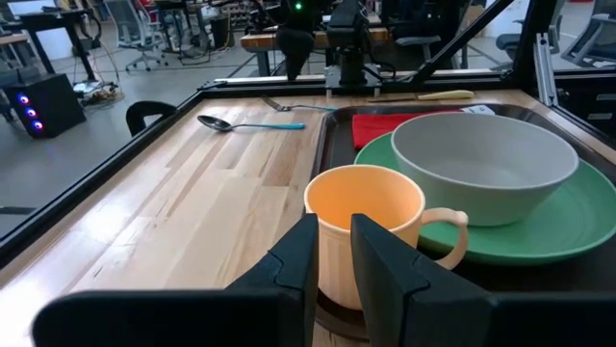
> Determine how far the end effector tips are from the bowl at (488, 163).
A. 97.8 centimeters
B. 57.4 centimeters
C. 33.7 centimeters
C
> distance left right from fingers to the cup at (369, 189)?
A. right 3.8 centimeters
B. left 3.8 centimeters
A
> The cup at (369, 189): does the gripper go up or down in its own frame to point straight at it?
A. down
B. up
A
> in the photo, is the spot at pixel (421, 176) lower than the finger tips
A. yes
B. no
B
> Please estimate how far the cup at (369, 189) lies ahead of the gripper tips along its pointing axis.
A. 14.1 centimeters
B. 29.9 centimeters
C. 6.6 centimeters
A
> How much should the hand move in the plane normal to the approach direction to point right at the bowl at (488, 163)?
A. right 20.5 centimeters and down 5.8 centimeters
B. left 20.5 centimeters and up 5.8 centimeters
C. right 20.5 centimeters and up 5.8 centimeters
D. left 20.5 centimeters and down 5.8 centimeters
A
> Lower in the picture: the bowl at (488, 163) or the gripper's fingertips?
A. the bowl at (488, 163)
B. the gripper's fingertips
B
